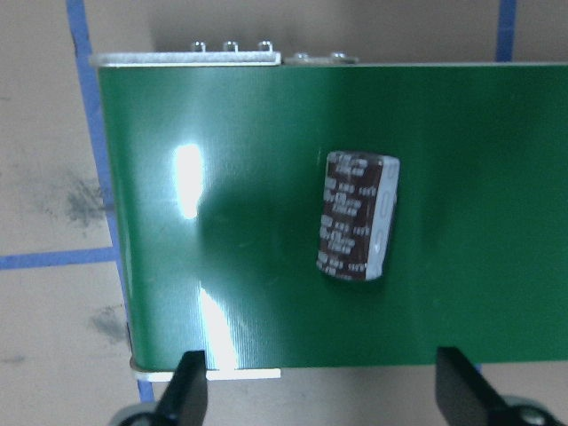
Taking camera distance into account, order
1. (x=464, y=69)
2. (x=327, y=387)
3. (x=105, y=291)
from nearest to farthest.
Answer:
(x=464, y=69)
(x=105, y=291)
(x=327, y=387)

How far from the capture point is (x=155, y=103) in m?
0.180

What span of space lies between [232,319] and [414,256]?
3.82 inches

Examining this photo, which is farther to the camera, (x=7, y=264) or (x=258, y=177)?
(x=7, y=264)

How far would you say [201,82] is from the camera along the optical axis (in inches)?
6.99

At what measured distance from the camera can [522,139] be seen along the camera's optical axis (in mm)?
192

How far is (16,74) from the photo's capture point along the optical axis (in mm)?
240

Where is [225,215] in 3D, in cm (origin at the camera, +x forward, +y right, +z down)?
(19.6, -3.0, 0.1)

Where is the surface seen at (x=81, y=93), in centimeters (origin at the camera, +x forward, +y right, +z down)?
(24.4, -12.3, -7.1)

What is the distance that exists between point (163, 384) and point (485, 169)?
0.854 feet

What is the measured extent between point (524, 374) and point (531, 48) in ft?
0.760

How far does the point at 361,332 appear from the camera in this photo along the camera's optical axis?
0.214m

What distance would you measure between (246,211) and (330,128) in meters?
0.055

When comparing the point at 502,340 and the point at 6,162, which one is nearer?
the point at 502,340

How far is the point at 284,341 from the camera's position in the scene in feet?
0.700

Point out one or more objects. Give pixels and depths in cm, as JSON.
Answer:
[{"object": "capacitor", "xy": [358, 216], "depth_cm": 18.6}]

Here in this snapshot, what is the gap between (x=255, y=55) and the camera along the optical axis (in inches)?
6.82

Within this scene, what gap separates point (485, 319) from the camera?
21.5 cm
